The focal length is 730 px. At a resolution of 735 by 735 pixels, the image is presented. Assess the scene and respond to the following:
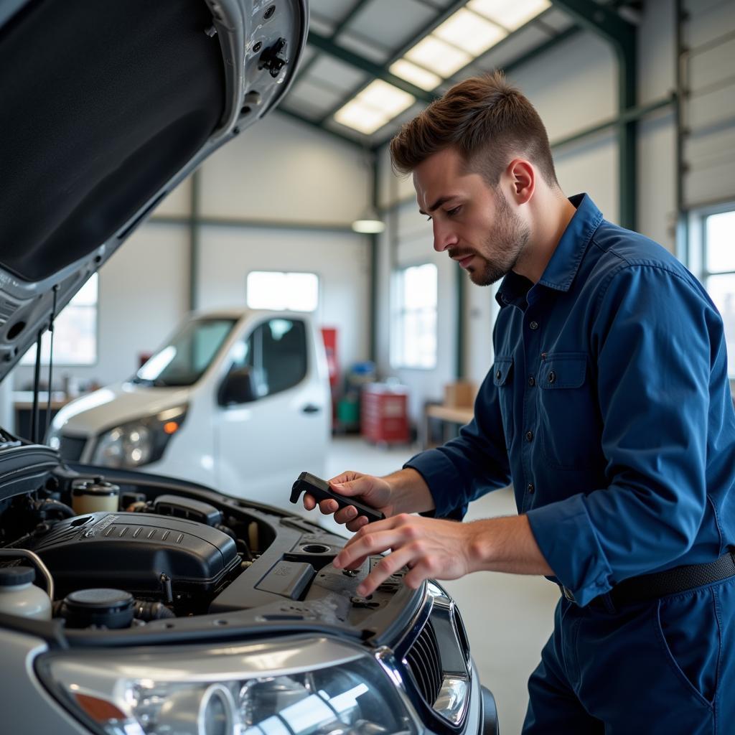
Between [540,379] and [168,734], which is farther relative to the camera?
[540,379]

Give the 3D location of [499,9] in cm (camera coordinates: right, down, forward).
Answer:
(125, -339, 692)

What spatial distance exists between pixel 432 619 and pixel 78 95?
1.21m

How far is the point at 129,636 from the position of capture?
981 mm

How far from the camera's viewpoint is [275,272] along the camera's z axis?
11.2m

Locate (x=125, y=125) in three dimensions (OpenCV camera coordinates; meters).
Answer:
(-0.50, -0.50, 1.50)

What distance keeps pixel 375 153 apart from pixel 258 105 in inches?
397

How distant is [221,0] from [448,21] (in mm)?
6883

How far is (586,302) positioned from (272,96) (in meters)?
1.03

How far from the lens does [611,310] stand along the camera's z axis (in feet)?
3.92

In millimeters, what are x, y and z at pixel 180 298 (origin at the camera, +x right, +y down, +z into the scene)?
(-2765, -1024, 10781)

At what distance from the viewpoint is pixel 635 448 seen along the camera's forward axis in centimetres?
107

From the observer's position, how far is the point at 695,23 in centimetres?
552

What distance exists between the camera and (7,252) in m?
1.62

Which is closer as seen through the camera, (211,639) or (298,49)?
(211,639)

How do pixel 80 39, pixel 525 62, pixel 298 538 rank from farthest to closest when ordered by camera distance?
pixel 525 62, pixel 298 538, pixel 80 39

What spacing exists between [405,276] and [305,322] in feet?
21.1

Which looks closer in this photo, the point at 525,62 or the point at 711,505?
the point at 711,505

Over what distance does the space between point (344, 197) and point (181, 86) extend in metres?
10.2

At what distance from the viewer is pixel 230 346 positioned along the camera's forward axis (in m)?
4.28

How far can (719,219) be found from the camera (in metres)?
5.61

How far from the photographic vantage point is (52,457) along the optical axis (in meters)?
1.78

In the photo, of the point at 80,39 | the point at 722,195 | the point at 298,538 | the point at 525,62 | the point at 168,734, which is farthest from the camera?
the point at 525,62
